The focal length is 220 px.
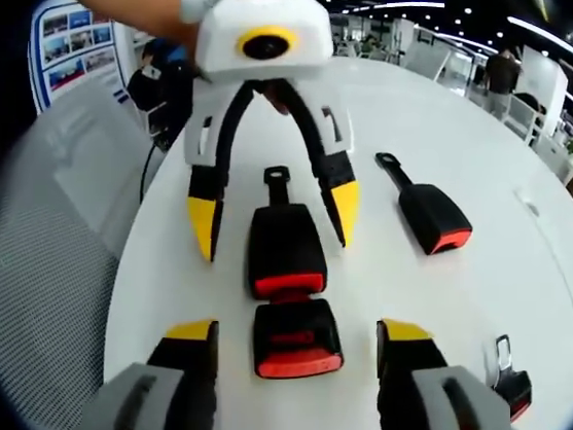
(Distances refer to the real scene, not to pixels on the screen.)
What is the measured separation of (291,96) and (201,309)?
16.5cm

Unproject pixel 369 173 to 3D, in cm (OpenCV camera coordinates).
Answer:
(9.8, -5.0, 24.1)

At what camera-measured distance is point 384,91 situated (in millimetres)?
537

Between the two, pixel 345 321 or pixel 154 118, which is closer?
pixel 345 321

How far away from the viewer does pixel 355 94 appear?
48.2 cm

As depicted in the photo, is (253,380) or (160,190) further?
(160,190)

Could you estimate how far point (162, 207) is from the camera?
0.728 ft

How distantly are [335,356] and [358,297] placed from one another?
5.7cm

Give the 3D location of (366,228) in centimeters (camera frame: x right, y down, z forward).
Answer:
(7.2, 1.2, 18.5)

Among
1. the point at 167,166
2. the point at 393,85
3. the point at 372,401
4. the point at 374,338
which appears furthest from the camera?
the point at 393,85

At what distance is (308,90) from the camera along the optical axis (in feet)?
0.418

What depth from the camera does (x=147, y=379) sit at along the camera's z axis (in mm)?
47

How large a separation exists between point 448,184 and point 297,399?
287mm

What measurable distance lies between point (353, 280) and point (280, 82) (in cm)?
15.2

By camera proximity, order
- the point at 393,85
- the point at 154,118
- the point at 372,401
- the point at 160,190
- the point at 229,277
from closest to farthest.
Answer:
the point at 372,401, the point at 229,277, the point at 160,190, the point at 393,85, the point at 154,118

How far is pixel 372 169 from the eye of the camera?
9.71 inches

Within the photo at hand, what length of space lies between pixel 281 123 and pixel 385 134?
0.174m

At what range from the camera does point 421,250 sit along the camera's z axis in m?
0.165

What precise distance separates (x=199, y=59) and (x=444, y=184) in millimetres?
291

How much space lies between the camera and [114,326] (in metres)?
0.125

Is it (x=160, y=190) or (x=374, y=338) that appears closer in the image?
(x=374, y=338)

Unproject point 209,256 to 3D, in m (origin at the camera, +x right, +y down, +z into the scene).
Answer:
(-0.060, 0.032, 0.159)

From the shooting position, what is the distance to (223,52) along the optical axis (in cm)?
8.9
